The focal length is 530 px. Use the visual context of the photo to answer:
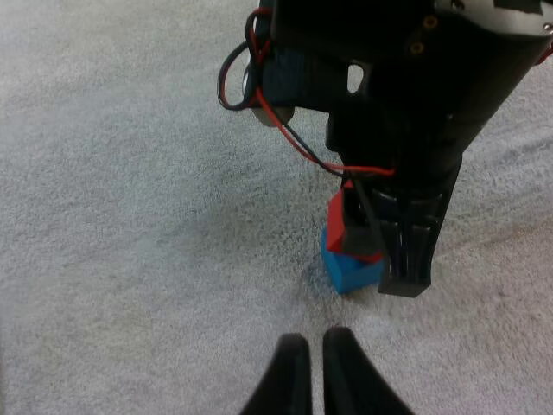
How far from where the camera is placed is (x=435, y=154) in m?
0.232

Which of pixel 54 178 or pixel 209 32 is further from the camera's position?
pixel 209 32

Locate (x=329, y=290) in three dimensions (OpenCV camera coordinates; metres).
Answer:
(0.031, 0.054, 0.382)

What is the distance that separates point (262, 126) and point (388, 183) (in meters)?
0.226

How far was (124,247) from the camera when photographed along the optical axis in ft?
1.361

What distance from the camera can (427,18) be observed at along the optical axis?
0.592ft

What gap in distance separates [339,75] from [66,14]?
42.4 cm

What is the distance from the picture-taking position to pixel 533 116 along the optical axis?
0.435 metres

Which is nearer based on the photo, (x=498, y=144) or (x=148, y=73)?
(x=498, y=144)

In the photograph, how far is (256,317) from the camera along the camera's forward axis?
37.8 centimetres

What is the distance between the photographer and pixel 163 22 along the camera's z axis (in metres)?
0.527

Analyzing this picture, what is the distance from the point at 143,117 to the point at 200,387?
24.6 cm

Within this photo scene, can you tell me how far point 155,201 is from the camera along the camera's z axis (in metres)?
0.432

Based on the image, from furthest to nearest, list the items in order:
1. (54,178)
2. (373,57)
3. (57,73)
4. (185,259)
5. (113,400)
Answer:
(57,73), (54,178), (185,259), (113,400), (373,57)

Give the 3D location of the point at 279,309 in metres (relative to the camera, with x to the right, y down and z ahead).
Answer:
(-0.006, 0.067, 0.380)

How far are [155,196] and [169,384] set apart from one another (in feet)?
0.499

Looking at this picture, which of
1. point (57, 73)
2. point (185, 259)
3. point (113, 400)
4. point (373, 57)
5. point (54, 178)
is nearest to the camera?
point (373, 57)

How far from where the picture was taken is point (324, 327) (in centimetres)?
37.0

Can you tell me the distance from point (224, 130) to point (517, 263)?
257 millimetres

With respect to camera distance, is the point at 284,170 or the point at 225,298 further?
the point at 284,170

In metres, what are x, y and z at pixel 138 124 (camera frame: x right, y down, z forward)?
(-0.132, -0.082, 0.470)

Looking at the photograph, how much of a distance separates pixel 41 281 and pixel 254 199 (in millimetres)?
175

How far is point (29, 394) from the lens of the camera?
14.52 inches
